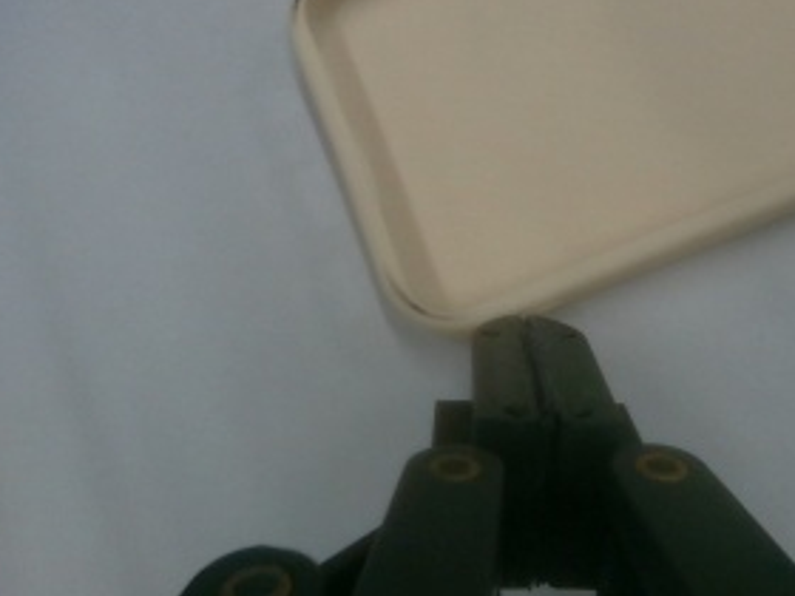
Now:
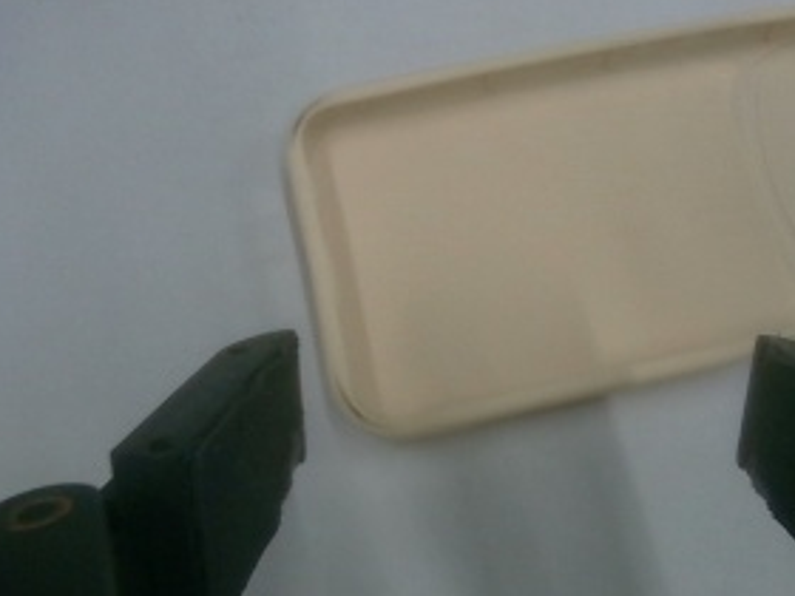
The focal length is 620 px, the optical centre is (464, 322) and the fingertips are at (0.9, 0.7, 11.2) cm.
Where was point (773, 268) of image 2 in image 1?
out of view
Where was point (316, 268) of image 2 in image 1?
[348, 162]
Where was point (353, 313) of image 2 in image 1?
[397, 203]
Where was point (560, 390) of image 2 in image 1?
[655, 243]
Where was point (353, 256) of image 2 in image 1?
[386, 140]
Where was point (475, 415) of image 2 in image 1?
[556, 288]
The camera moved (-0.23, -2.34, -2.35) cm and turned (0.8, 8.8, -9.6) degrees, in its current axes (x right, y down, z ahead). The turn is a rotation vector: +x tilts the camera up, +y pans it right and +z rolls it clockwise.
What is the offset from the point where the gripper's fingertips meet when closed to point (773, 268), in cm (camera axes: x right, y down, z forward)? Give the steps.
In image 1: out of view, so can't triangulate
Depth by eye ≈ 14.9 cm
Right of the camera = (x − centre x) × depth ÷ focal length = (773 − 464) × 14.9 ÷ 620 = 7.4 cm
Down from the camera = (y − centre y) × depth ÷ focal length = (268 − 322) × 14.9 ÷ 620 = -1.3 cm
From the fingertips = (right, down, depth) − fingertips = (7.4, -1.3, 14.9) − (0.9, 0.7, 11.2) = (6.5, -2.0, 3.7) cm
Would the fingertips close on that exact spot? no
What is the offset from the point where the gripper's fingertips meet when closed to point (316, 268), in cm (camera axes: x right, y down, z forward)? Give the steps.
In image 1: (348, 162)
Lens distortion: small
Corrected for the turn = (348, 162) rotated by (-0.8, -8.8, 9.6) degrees = (276, 139)
Shift in y = 139 − 268 = -129 px
Pixels from centre = 139 − 322 = -183 px
Depth = (focal length × move down − pixels from centre × move ahead) ÷ shift = (620 × (-2.34) − (-183) × (-2.35)) ÷ (-129) = (-1450.8 − 430.05) ÷ (-129) = -1880.85 ÷ (-129) = 14.6 cm
Right of the camera = (x − centre x) × depth ÷ focal length = (316 − 464) × 14.6 ÷ 620 = -3.5 cm
Down from the camera = (y − centre y) × depth ÷ focal length = (268 − 322) × 14.6 ÷ 620 = -1.3 cm
From the fingertips = (right, down, depth) − fingertips = (-3.5, -1.3, 14.6) − (0.9, 0.7, 11.2) = (-4.4, -2.0, 3.4) cm
Would the fingertips close on that exact spot? no
